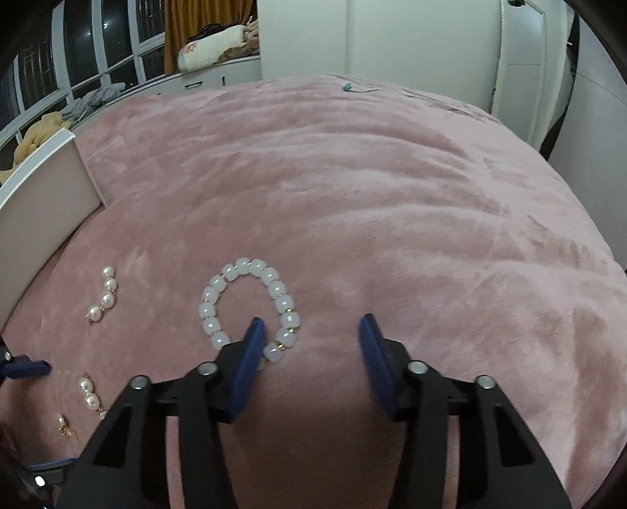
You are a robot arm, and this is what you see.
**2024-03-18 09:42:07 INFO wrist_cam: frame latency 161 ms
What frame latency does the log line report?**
161 ms

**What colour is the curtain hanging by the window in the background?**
The curtain is a golden-brown colour.

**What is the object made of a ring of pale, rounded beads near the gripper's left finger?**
It is a beaded bracelet.

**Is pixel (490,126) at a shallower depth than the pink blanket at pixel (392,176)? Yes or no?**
no

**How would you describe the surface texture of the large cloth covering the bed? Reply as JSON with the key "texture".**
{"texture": "soft, plush and wrinkled"}

